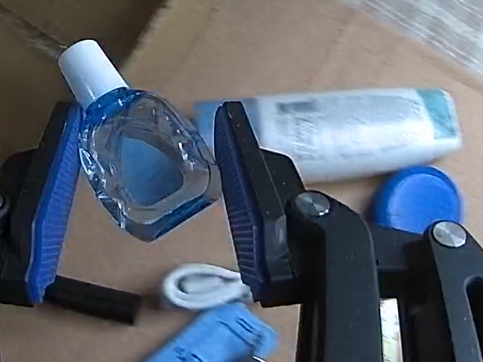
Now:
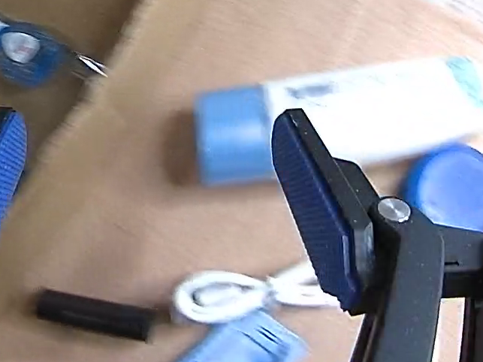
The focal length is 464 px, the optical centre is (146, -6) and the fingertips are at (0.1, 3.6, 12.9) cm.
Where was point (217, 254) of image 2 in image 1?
[205, 248]
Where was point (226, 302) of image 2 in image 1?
[208, 291]
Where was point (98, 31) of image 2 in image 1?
[108, 38]
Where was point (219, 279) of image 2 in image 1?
[204, 270]
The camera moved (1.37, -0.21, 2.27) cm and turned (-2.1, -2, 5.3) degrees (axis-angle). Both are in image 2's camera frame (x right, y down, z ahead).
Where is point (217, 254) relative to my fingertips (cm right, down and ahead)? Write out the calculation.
Same point in image 1: (205, 248)
Lens distortion: noticeable, but triangulation still works here
Without the rotation = (205, 248) rotated by (2.1, 2, -5.3) degrees = (242, 221)
Disparity in y = 221 - 254 = -33 px
Pixels from centre = 221 - (-6) = 227 px
Depth = (focal length · move down - pixels from centre · move ahead) / disparity = (464 · (-0.21) - 227 · 2.27) / (-33) = (-97.44 - 515.29) / (-33) = -612.73 / (-33) = 18.6 cm
Right of the camera ≈ 3.2 cm
Down from the camera ≈ 11.9 cm
From the fingertips = (right, down, depth) - fingertips = (3.2, 11.9, 18.6) - (0.1, 3.6, 12.9) = (3.1, 8.3, 5.7) cm
Between the fingers? no
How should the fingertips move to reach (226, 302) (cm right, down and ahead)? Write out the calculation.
Same point in image 1: (208, 291)
Lens distortion: too large to triangulate
Estimated depth ≈ 15.4 cm
Right of the camera ≈ 3.2 cm
Down from the camera ≈ 12.3 cm
From the fingertips = (right, down, depth) - fingertips = (3.2, 12.3, 15.4) - (0.1, 3.6, 12.9) = (3.1, 8.7, 2.5) cm
Between the fingers? no
